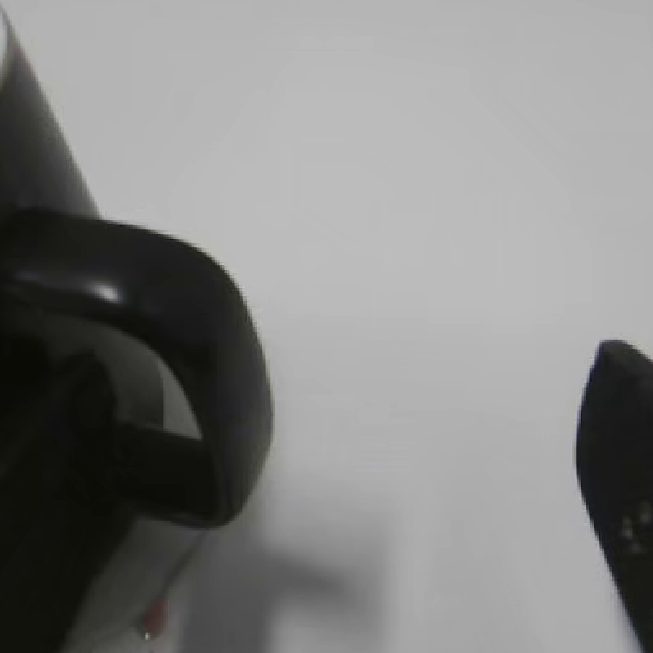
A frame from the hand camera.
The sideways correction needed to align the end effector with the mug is 1.7 inches to the left.
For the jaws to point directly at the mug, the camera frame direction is up.
